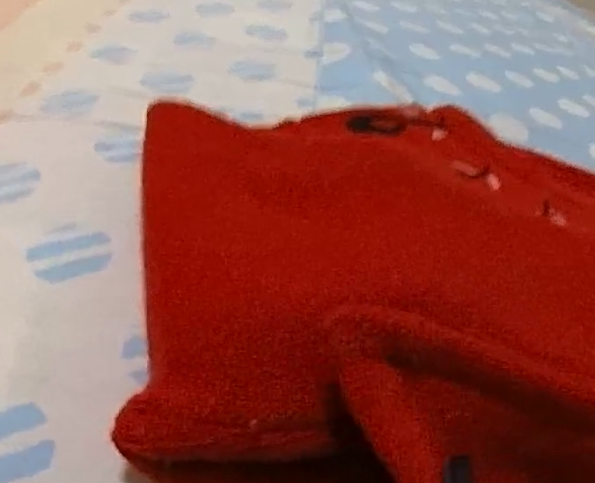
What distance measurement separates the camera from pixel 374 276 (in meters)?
0.15

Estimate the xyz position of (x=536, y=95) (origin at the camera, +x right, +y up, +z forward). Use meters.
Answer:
(0.196, 0.133, 0.421)

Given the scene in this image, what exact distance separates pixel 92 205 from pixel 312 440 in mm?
130

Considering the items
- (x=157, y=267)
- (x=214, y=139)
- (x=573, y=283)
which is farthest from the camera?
(x=214, y=139)

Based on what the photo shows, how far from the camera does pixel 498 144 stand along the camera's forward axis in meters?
0.29

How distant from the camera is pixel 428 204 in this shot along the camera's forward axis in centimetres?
18.7

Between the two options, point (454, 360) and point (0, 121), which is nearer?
point (454, 360)

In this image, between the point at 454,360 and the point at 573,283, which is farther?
the point at 573,283

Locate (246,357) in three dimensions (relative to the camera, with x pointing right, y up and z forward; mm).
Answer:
(-12, -26, 122)

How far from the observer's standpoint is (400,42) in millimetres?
428

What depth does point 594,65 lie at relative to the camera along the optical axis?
60.3 centimetres

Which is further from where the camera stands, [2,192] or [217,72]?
[217,72]

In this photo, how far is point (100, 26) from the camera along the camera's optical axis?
0.34 meters

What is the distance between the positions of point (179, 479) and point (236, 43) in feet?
0.99

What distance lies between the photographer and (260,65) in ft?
1.07

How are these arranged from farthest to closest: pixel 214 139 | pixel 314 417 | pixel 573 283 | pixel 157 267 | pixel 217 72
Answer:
pixel 217 72 → pixel 214 139 → pixel 573 283 → pixel 157 267 → pixel 314 417

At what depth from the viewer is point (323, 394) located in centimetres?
11.6

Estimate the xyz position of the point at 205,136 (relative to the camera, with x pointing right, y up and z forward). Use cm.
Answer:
(-3.7, 4.1, 20.6)

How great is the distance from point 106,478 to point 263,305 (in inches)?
2.29

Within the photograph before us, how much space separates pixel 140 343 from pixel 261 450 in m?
0.06

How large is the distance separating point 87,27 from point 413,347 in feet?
1.05

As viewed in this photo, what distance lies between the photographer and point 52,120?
0.24 metres

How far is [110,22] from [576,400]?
1.189 feet
